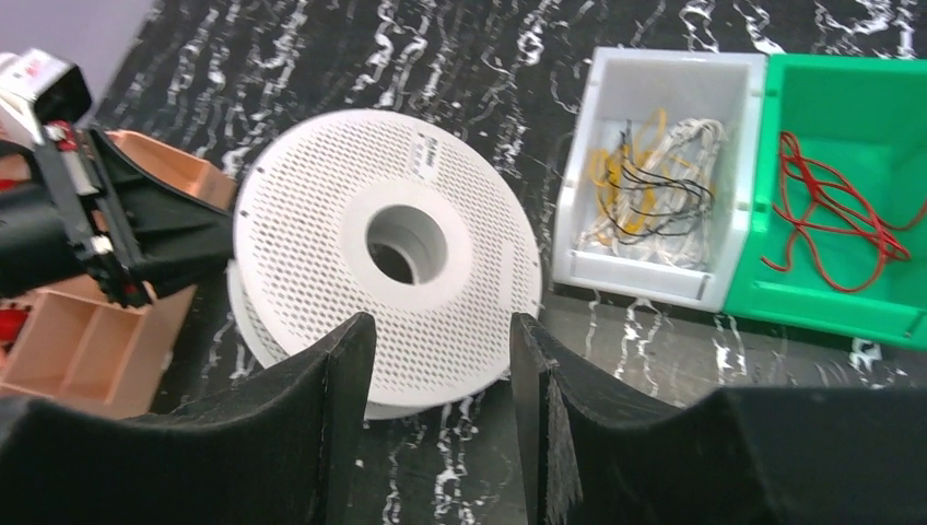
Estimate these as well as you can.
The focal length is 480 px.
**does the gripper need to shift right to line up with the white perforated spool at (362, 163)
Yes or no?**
no

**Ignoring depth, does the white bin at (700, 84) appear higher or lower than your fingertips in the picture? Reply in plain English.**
The white bin at (700, 84) is higher in the picture.

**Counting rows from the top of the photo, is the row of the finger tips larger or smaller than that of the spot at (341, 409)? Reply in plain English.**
The row number is smaller for the finger tips.

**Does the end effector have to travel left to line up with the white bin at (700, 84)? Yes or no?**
no

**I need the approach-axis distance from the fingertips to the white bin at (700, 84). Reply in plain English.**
Roughly 24.9 cm ahead of the tips.

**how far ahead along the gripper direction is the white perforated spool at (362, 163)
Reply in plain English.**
Estimated 15.9 cm.

